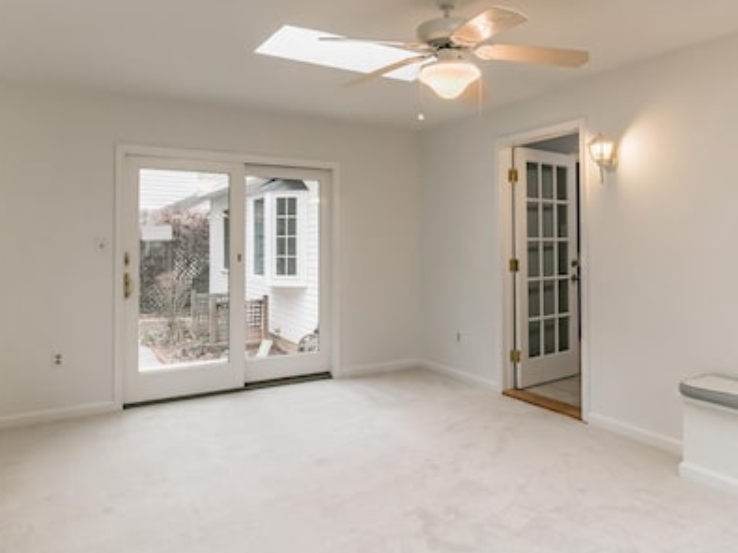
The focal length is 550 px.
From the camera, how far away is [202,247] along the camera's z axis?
4820 millimetres

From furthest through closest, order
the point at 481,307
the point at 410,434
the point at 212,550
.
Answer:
the point at 481,307
the point at 410,434
the point at 212,550

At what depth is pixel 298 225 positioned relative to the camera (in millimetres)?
5338

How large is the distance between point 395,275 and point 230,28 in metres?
3.12

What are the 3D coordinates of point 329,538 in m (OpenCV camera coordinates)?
(-0.16, 1.13, 2.52)

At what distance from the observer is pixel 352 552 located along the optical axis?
241 centimetres

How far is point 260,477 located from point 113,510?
0.72 metres

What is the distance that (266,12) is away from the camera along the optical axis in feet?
9.19

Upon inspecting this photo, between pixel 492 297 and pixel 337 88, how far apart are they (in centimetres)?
220

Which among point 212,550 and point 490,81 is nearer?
point 212,550

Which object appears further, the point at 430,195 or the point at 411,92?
the point at 430,195

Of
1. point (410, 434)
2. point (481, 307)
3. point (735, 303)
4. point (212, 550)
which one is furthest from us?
point (481, 307)

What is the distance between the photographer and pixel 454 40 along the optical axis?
2438mm

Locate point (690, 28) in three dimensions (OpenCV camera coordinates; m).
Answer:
(1.78, -1.37, 2.83)

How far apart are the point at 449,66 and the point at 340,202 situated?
2902mm

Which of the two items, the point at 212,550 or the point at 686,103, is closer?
the point at 212,550

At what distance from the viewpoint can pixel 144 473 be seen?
10.8 ft

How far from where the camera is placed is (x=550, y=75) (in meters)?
3.70

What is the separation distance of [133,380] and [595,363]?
354cm

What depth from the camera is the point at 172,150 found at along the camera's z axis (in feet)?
15.1

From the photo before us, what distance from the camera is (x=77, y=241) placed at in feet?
14.3

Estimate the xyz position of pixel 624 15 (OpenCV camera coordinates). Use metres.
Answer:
(1.34, -1.36, 2.70)

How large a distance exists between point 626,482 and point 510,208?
244 cm
